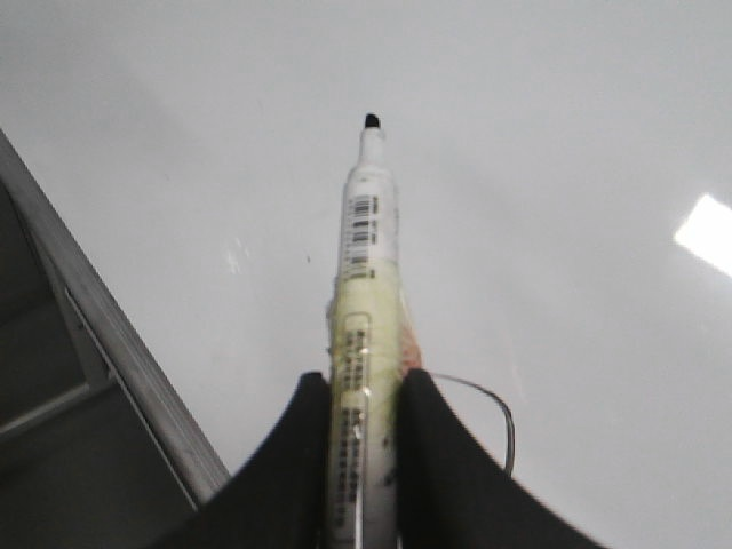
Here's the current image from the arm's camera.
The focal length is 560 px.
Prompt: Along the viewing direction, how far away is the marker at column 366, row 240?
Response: Roughly 0.13 m

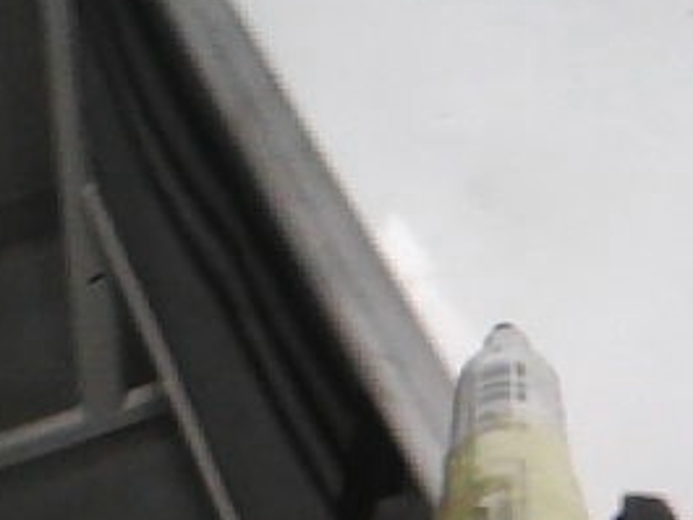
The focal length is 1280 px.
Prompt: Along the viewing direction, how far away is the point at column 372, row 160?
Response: Roughly 0.35 m

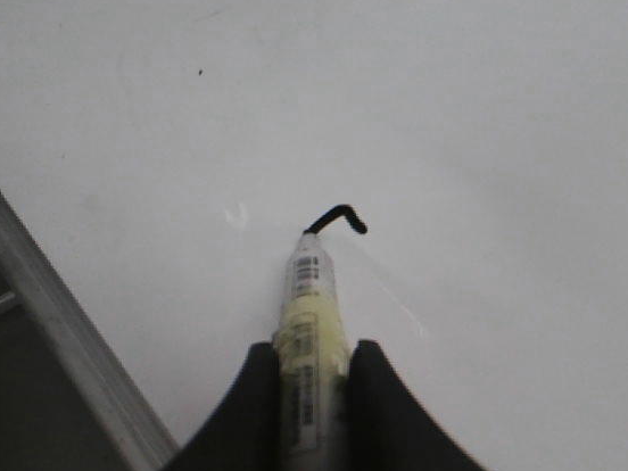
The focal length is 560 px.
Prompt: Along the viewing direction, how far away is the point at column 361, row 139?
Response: Roughly 0.22 m

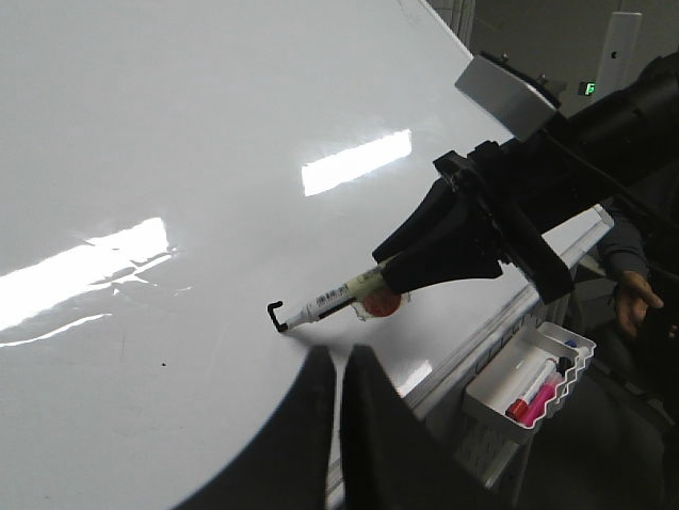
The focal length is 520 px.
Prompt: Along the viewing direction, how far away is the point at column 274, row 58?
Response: Roughly 0.52 m

